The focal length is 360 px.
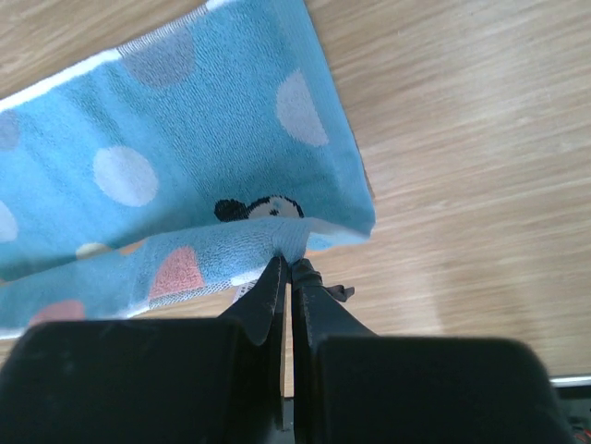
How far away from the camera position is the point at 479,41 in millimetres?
168

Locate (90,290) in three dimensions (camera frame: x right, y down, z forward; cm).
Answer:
(-13.9, 4.7, 24.2)

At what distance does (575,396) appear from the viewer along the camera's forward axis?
274 mm

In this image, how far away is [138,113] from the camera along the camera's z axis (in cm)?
21.5

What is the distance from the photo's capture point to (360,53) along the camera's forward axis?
17.9 cm

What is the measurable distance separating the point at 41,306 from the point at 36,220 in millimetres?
65

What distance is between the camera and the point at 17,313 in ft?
0.91

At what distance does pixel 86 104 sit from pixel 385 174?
0.18 m

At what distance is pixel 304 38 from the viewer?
0.18 m

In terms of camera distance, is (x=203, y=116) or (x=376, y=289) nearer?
(x=203, y=116)

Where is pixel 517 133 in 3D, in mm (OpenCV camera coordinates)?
(115, -46, 187)

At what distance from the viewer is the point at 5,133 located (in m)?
0.24

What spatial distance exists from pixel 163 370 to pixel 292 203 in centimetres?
19.6

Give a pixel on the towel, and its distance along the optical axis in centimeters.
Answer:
[185,148], 22.3 centimeters

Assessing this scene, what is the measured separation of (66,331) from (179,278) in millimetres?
160

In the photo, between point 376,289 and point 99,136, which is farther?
point 376,289

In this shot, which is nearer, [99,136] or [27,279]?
[99,136]

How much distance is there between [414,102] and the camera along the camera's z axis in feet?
0.61
